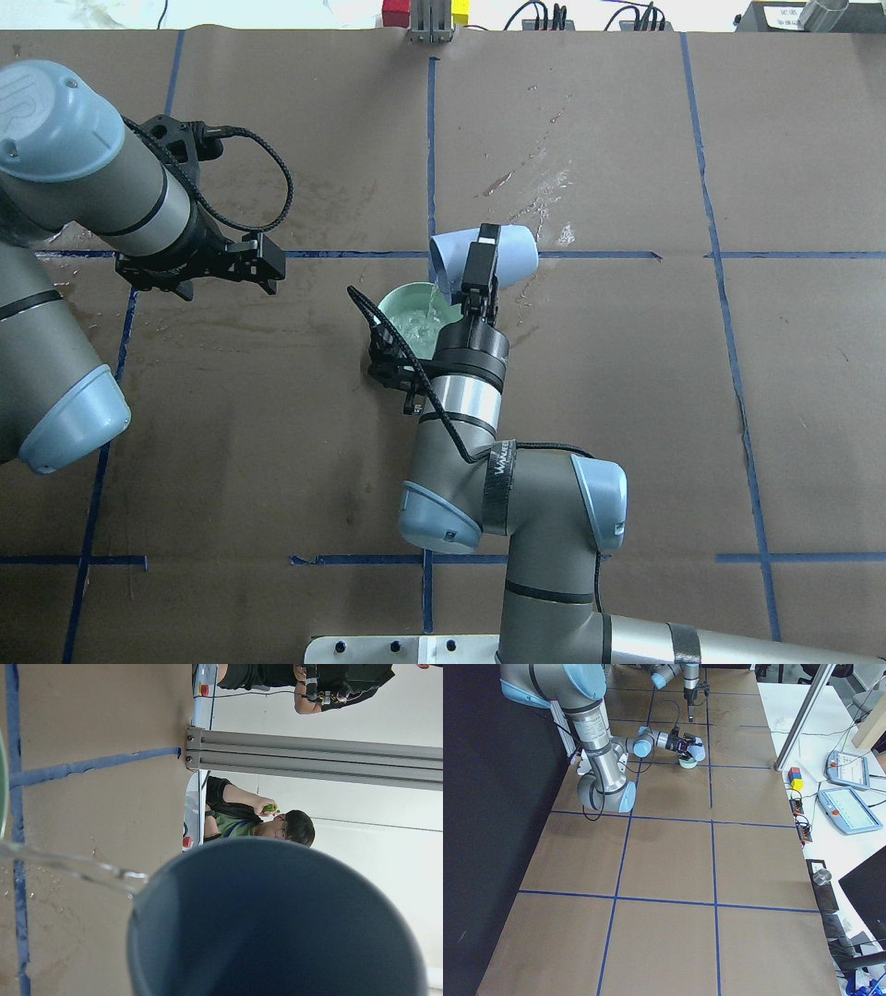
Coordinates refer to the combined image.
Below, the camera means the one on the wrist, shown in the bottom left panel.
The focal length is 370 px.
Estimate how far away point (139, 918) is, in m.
0.14
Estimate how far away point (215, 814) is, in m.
1.66
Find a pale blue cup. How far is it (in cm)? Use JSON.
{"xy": [277, 924], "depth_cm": 16.4}
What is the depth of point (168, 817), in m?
0.54
